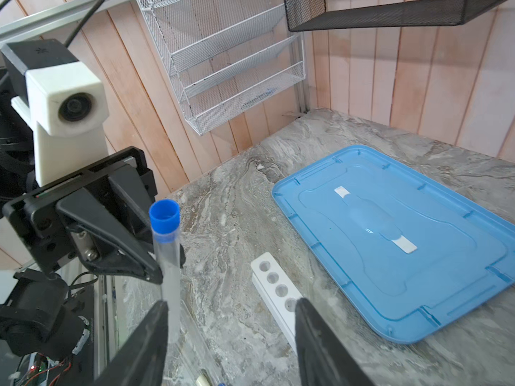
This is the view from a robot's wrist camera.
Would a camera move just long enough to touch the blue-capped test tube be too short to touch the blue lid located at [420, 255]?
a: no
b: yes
b
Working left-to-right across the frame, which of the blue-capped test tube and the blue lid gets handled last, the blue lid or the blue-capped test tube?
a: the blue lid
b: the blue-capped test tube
a
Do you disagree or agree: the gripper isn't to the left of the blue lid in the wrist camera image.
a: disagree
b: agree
a
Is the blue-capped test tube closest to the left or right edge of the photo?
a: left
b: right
a
